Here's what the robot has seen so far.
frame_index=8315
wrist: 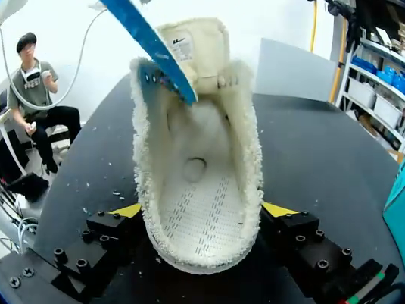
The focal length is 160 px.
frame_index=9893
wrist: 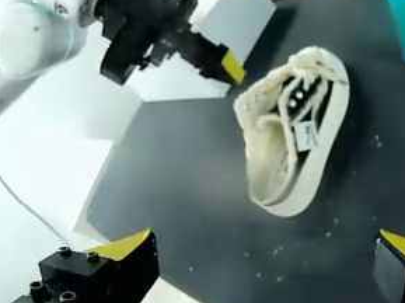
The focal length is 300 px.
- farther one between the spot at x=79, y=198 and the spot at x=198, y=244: spot at x=79, y=198
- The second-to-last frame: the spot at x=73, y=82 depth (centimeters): 117.8
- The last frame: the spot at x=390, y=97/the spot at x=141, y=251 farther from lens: spot at x=390, y=97
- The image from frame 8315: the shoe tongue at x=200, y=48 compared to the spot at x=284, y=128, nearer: shoe tongue at x=200, y=48
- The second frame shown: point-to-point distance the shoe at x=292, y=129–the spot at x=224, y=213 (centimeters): 17.5
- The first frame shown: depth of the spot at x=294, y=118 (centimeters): 26.3
